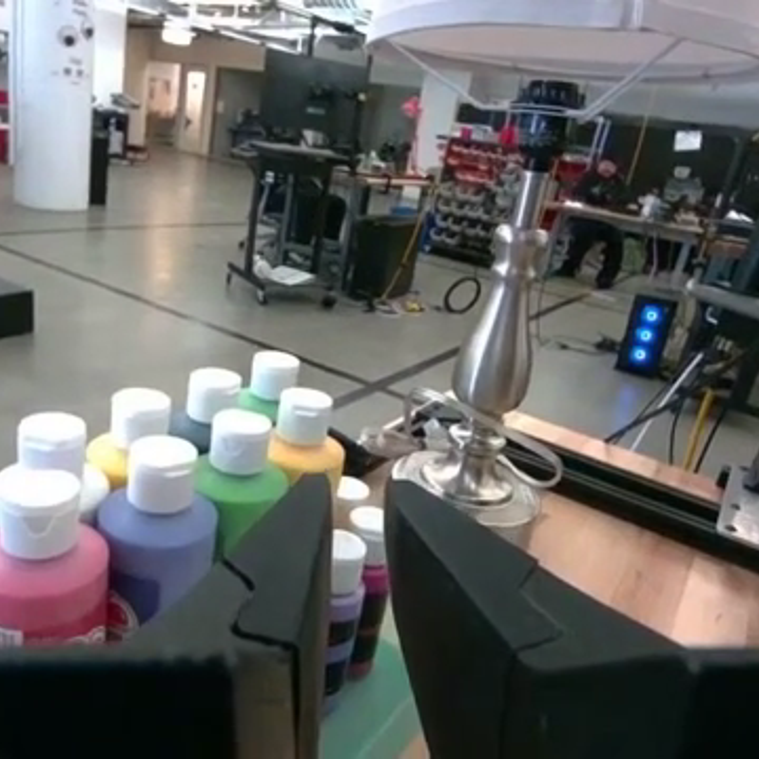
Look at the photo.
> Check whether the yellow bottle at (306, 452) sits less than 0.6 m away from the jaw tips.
yes
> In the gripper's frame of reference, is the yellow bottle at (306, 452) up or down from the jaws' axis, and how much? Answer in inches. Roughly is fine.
You'd move 4 in down.
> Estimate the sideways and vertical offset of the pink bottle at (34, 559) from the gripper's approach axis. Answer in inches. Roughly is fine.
Go 4 in to the left and 3 in down.
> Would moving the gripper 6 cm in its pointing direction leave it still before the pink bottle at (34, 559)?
yes
